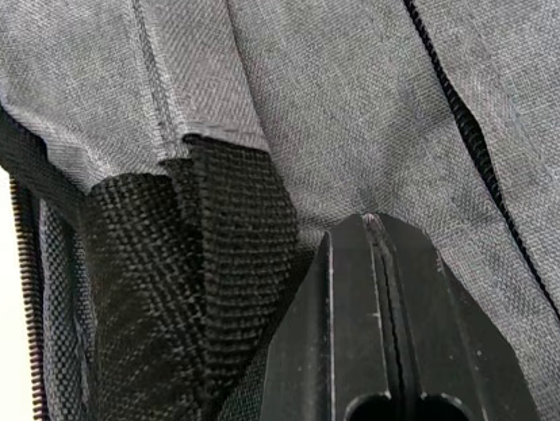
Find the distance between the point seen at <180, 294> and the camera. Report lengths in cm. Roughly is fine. 8 centimetres
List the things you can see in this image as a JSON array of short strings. ["grey woven fabric", "black webbing strap", "black zipper", "zipper along the left edge", "black gripper"]
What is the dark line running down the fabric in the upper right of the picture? a black zipper
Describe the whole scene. This is a close-up of a grey woven fabric item, likely a bag, with black webbing and zippers. A black gripper reaches in from the bottom of the picture, close to the fabric. A bright, pale area shows at the left edge.
